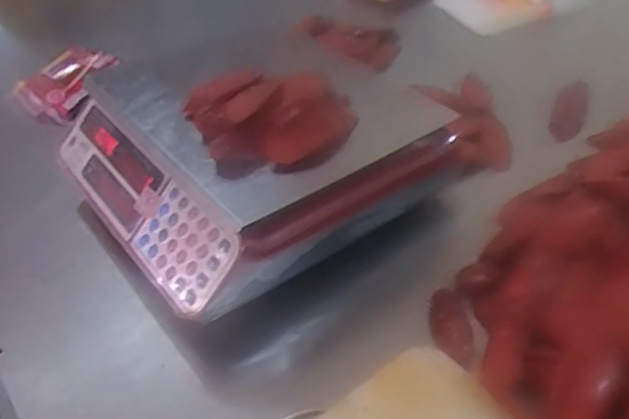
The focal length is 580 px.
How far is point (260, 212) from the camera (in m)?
0.58
